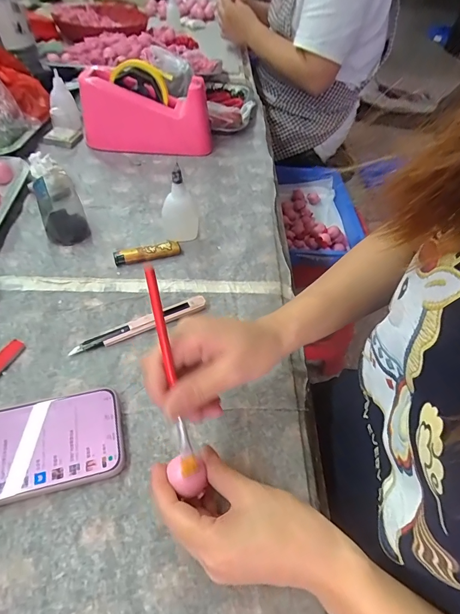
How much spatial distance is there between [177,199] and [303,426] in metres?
0.289

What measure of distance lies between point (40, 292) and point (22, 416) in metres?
0.158

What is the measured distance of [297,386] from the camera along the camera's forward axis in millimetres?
367

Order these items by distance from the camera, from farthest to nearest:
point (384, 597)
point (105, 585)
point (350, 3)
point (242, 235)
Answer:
point (350, 3), point (242, 235), point (105, 585), point (384, 597)

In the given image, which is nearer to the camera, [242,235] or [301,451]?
[301,451]

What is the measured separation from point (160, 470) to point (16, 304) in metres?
0.264

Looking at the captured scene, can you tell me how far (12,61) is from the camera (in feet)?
2.255

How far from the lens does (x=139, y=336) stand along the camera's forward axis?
0.383 meters

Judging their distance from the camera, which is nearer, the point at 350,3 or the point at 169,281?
the point at 169,281

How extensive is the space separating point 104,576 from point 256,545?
117mm

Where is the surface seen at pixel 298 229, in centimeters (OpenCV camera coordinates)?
(17.7, -19.8, 94.8)

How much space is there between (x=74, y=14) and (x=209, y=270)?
3.138 feet

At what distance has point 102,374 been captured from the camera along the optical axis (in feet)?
1.158

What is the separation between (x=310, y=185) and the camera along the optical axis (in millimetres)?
1101

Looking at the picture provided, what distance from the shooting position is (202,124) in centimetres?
64.7

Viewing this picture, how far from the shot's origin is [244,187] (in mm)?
579

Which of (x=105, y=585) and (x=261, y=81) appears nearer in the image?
(x=105, y=585)

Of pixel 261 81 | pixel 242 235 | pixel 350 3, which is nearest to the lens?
pixel 242 235

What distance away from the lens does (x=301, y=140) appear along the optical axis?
41.92 inches

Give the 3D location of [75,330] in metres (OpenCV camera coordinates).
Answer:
(-0.160, 0.024, 0.384)

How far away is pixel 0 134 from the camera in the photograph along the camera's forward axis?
1.989 ft

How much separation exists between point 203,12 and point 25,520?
148.6 cm

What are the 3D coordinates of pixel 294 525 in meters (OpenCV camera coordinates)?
(0.039, 0.133, 0.225)
